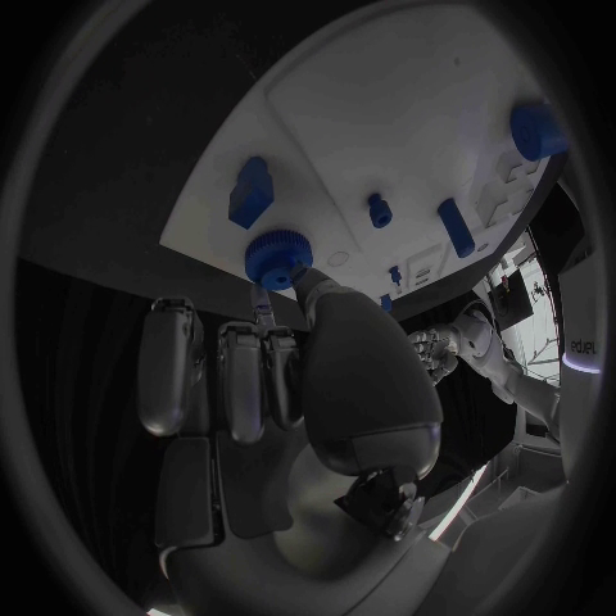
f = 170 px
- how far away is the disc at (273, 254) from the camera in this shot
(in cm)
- roughly 12.7 centimeters
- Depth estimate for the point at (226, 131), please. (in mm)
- roughly 60 millimeters
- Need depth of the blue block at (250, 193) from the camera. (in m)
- roughly 0.065 meters
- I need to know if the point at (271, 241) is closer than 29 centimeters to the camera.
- yep
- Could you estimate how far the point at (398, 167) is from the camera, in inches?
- roughly 3.0 inches
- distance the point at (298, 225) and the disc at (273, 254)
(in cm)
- roughly 2.6 centimeters
